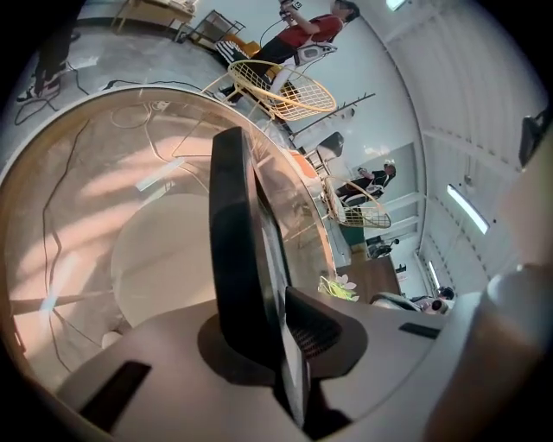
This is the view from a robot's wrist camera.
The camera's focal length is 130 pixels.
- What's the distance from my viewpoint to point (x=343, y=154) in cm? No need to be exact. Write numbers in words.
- two hundred forty-seven centimetres
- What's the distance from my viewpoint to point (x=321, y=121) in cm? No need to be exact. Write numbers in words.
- one hundred ninety-nine centimetres
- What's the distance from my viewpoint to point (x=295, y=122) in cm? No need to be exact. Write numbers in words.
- two hundred thirty centimetres
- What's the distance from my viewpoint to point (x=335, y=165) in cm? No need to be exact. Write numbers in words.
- two hundred fifty-five centimetres
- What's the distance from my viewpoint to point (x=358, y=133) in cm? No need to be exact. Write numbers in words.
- two hundred twelve centimetres
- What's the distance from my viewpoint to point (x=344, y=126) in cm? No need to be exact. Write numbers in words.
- two hundred eight centimetres
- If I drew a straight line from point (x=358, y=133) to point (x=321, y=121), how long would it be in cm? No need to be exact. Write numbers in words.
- eighty-three centimetres
